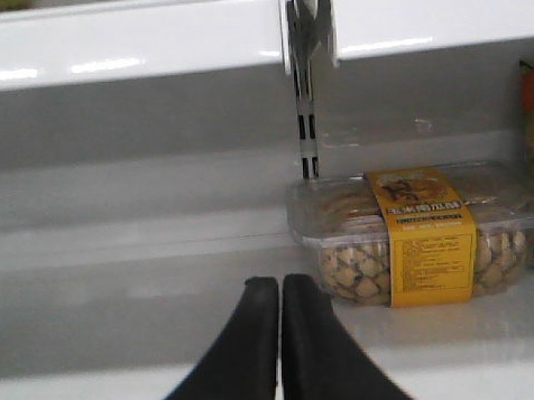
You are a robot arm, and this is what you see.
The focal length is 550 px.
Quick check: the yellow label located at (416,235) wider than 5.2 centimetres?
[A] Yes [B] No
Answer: [A]
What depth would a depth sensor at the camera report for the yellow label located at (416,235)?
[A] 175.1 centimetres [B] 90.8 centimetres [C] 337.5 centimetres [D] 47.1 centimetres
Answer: [D]
